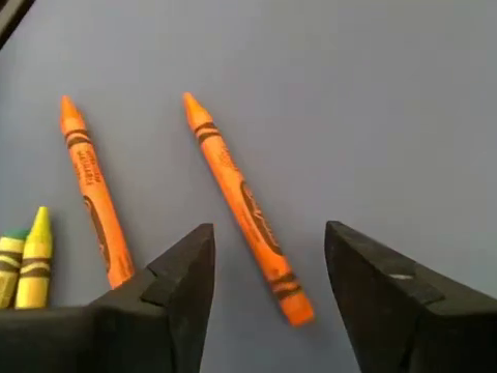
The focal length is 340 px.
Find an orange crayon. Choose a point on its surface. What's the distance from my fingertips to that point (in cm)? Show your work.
Where the fingertips would meet: pixel (269, 242), depth ≈ 10.9 cm
Orange crayon: pixel (283, 280), depth ≈ 10.8 cm
Forward = object depth - fingertip depth = 10.8 - 10.9 = -0.1 cm
Right of the fingertips ≈ 0.4 cm
Down from the fingertips ≈ 1.2 cm
Distance = √(forward² + right² + down²) = √((-0.1)² + 0.4² + 1.2²) = 1.3 cm
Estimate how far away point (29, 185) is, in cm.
12.6
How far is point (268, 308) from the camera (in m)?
0.111
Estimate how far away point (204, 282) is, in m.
0.087
